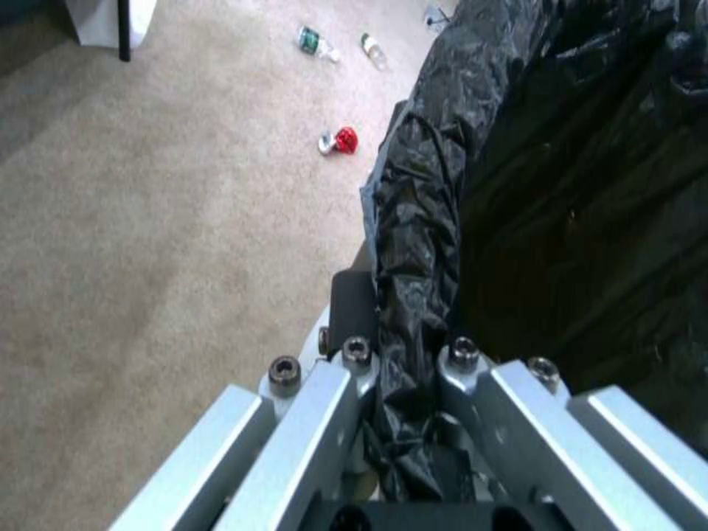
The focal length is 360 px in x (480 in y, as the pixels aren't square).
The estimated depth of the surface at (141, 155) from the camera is 76.4 centimetres.
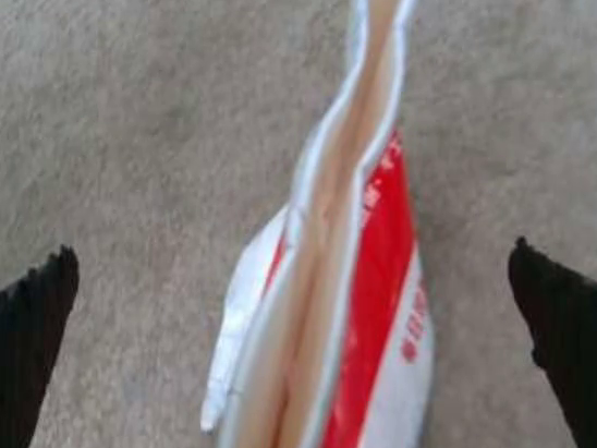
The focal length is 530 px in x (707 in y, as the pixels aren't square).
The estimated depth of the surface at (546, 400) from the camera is 17.8 centimetres.
